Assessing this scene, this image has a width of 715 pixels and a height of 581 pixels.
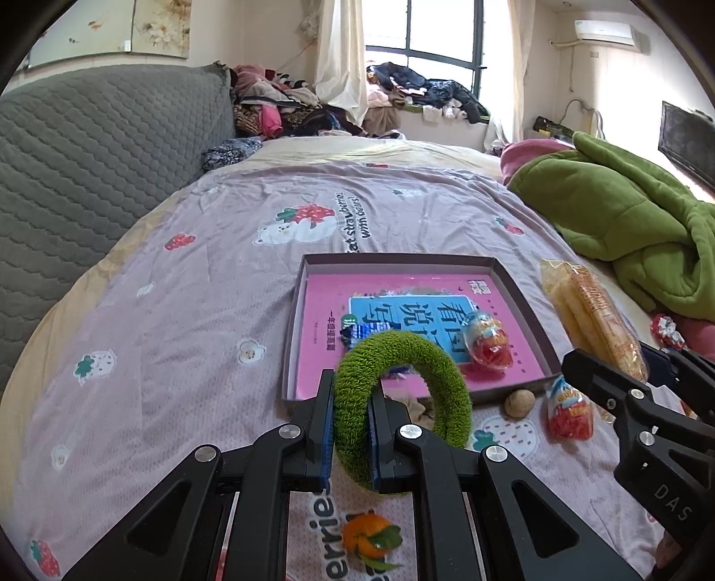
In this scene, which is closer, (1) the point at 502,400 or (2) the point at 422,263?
(1) the point at 502,400

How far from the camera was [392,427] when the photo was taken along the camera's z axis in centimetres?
8.3

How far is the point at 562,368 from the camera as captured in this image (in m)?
0.108

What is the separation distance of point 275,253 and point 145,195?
626mm

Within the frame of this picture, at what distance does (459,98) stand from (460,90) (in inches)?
5.49

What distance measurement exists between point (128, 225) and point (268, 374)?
2.280 feet

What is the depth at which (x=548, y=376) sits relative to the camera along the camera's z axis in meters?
0.257

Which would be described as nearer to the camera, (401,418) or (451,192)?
(401,418)

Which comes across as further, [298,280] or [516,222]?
[516,222]

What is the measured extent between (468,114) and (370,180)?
236.8 cm

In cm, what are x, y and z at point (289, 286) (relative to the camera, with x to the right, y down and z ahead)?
(-8.7, -2.8, 37.2)

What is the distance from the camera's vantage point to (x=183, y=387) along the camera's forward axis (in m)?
0.241

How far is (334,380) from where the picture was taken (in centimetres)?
10.5

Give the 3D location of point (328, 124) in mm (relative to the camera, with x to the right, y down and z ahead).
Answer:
(-167, -1227, 1570)

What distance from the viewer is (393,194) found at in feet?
2.040

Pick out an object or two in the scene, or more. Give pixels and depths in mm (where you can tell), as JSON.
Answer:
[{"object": "fuzzy green ring", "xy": [440, 384]}, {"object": "red snack bag", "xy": [570, 413], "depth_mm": 191}, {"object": "grey headboard", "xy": [90, 178]}, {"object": "red-orange candy bag", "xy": [486, 339], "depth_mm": 257}, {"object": "beige pouch", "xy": [418, 404], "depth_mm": 214}, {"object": "shallow box", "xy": [527, 313], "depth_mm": 315}]

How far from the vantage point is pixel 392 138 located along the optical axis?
1.961m

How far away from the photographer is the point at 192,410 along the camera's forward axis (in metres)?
0.223
